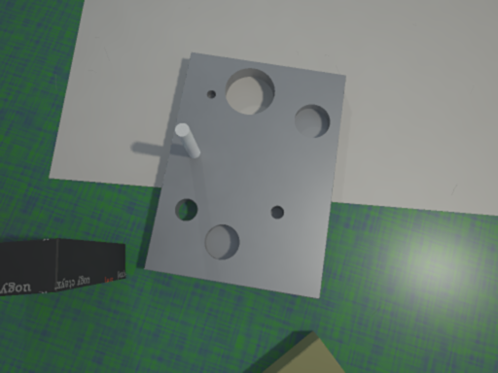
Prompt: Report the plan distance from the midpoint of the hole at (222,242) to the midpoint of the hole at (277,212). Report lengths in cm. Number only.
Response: 5.6

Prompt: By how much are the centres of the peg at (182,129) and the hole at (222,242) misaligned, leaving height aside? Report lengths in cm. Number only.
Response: 8.6

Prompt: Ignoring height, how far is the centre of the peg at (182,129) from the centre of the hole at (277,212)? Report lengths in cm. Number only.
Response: 9.4

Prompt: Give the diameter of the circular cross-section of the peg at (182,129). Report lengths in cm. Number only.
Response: 1.1

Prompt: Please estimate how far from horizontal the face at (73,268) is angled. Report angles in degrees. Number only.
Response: 90

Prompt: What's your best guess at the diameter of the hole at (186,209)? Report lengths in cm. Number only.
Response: 2.1

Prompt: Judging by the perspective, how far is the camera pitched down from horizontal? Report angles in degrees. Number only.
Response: 79

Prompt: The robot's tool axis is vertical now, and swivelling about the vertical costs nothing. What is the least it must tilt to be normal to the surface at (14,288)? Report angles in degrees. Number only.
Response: 2

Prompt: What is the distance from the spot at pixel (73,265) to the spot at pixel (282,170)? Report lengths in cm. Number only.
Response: 18.5

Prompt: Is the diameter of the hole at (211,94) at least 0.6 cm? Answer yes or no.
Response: Yes

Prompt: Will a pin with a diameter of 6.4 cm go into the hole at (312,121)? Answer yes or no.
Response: No

